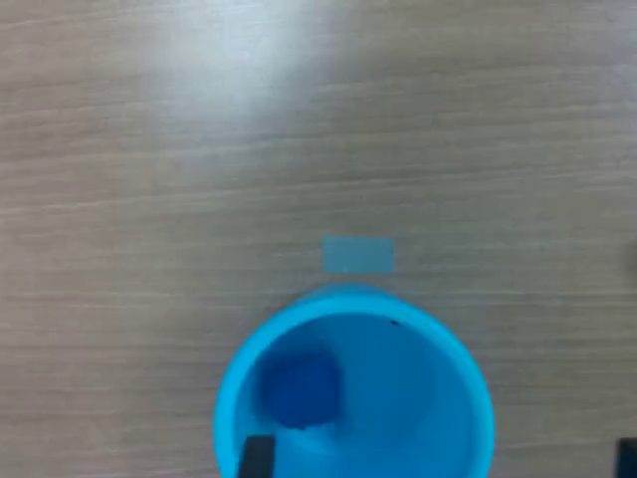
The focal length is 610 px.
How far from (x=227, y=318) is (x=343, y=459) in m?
0.085

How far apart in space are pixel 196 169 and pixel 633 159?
19.9cm

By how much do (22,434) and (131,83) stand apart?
0.178 meters

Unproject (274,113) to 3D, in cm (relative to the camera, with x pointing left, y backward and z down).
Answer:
(2.0, -27.9, -5.9)

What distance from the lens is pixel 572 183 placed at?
27.9 cm

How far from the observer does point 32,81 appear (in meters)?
0.281

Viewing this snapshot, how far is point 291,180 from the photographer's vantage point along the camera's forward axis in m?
0.282

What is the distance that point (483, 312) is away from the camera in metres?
0.286

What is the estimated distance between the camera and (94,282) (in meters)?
0.290

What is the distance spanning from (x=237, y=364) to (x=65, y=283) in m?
0.120

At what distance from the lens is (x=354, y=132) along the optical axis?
0.279 metres

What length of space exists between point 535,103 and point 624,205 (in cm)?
6.2

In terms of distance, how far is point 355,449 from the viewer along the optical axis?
0.935 feet

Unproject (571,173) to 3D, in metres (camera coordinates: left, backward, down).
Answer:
(-0.115, -0.278, -0.030)

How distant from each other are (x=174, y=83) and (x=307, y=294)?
11.4cm

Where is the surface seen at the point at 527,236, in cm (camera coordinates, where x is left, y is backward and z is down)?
(-9.7, -28.2, -0.2)

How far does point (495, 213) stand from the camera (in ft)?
0.922

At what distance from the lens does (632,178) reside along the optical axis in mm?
278
